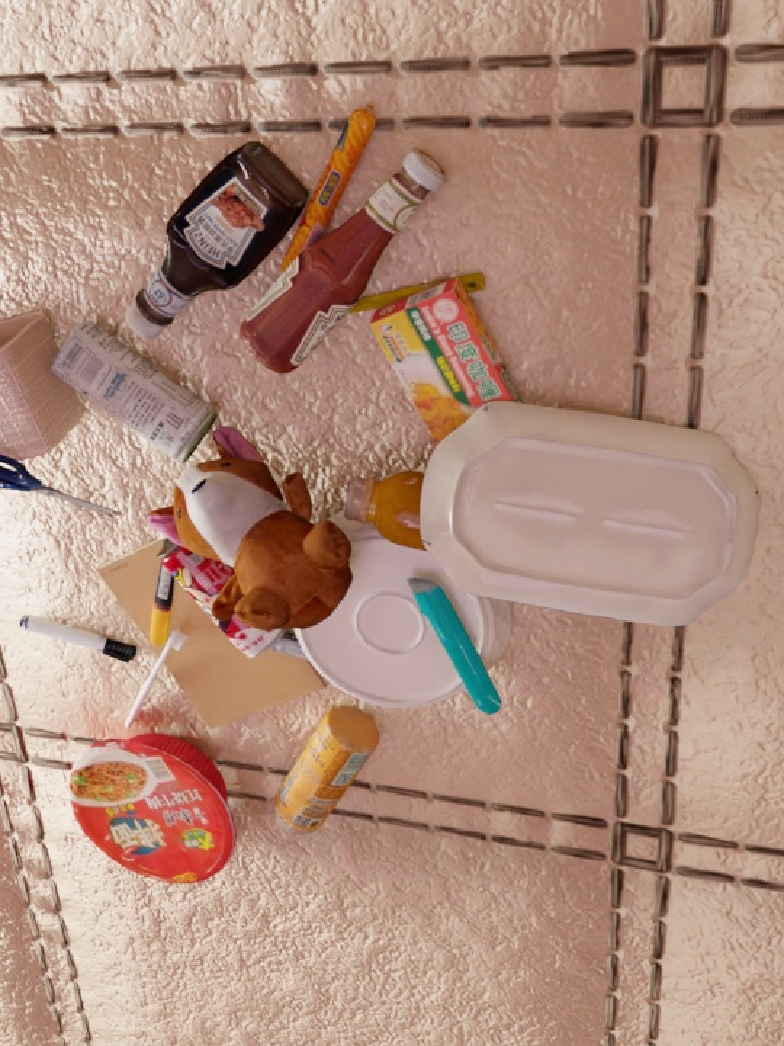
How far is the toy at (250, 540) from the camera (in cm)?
115.4
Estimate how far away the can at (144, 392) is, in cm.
118.8
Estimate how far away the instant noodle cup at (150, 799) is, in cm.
143.3
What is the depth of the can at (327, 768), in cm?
133.4
